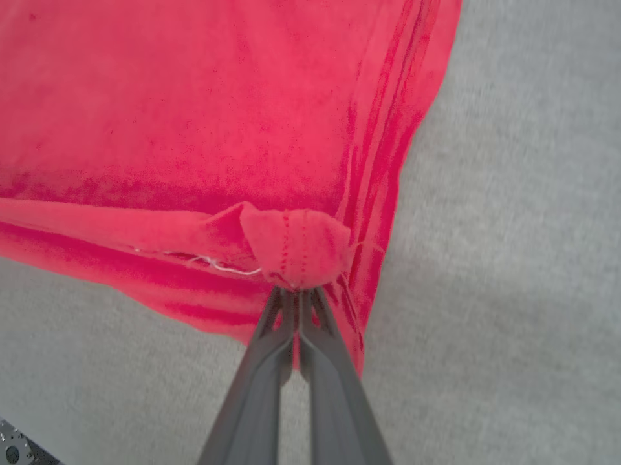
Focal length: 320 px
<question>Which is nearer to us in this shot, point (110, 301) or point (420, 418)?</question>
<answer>point (420, 418)</answer>
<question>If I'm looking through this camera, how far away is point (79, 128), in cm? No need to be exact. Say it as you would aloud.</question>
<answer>eighteen centimetres</answer>
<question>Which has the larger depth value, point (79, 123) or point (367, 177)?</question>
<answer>point (79, 123)</answer>
